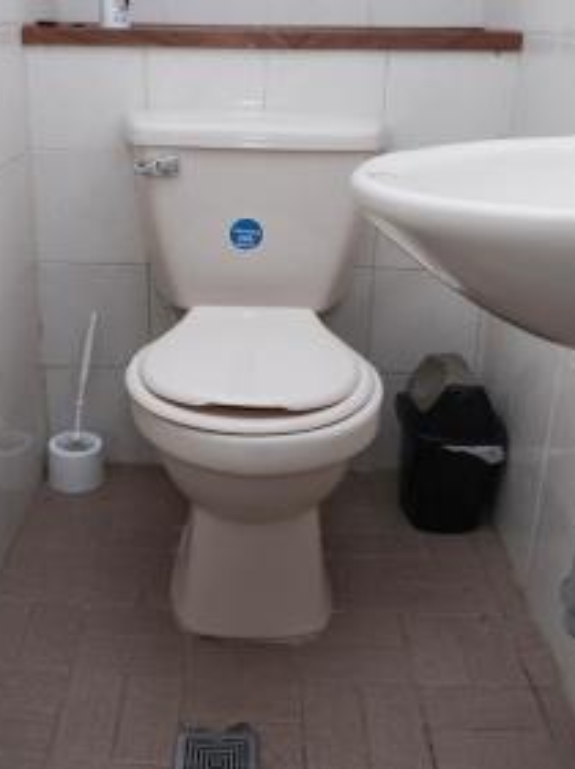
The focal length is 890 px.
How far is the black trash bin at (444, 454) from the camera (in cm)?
169.9
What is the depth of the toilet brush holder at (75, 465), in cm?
189.9
